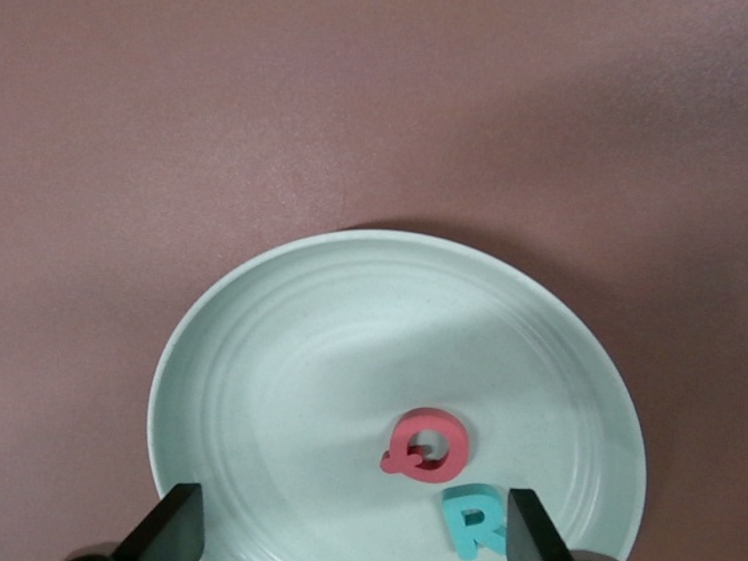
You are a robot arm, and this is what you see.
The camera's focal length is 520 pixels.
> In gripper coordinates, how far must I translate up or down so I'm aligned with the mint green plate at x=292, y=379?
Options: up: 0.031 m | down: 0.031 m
up: 0.031 m
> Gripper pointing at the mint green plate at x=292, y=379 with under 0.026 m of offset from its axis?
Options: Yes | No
No
